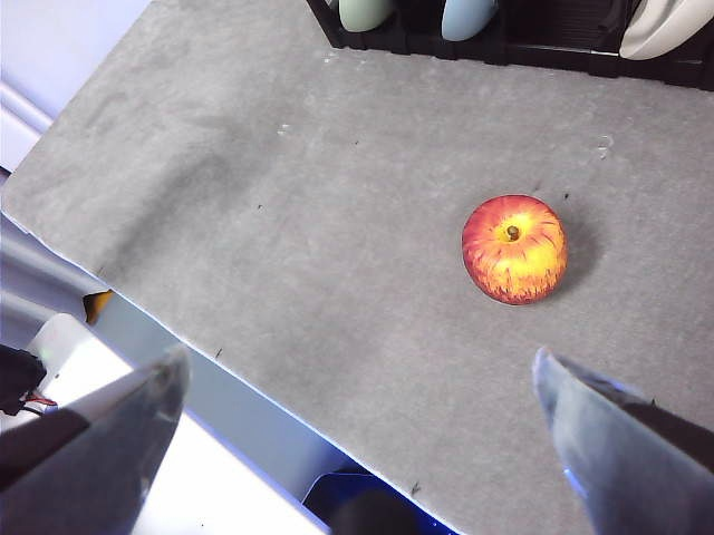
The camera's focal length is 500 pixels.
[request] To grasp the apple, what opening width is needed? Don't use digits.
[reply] seven centimetres
